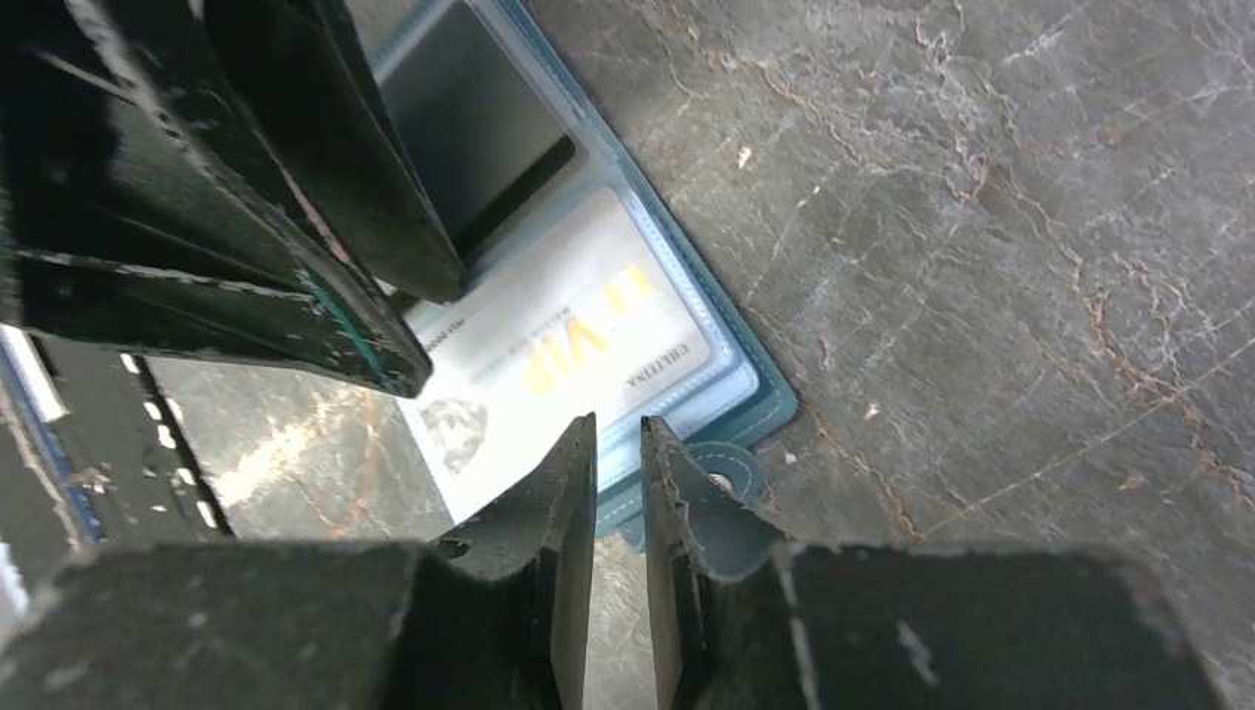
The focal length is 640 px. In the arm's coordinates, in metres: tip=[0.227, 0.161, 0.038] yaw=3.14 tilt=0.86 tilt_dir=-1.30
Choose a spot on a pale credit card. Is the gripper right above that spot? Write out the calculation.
Pale credit card: at (569, 339)
Spot straight below the gripper: (653, 409)
Error right in the image ~ -0.023 m
Error up in the image ~ 0.019 m
Image right, in the arm's axes = (cos(yaw), sin(yaw)) = (cos(3.14), sin(3.14)) = (-1.000, 0.002)
Image up, in the arm's axes = (-sin(yaw), cos(yaw)) = (-0.002, -1.000)
Move = error right * image right + error up * image up = -0.023 * (-1.000, 0.002) + 0.019 * (-0.002, -1.000) = (0.023, -0.019) m
Goal = tip + move = (0.227, 0.161) + (0.023, -0.019) = (0.250, 0.142) m
Length of the move = sqrt(0.023**2 + (-0.019)**2) = 0.030 m
Lined up (within 0.02 m)? 0.030 >= 0.02, so no
